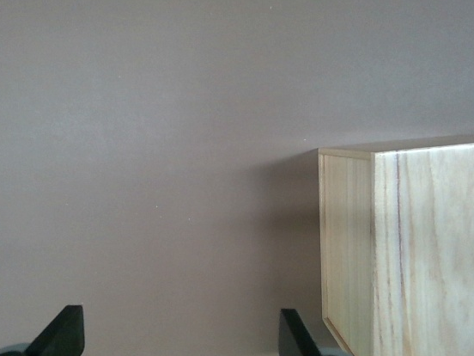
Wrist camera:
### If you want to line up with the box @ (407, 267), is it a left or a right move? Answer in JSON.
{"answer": "right"}

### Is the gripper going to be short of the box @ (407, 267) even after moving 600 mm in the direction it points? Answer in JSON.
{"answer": false}

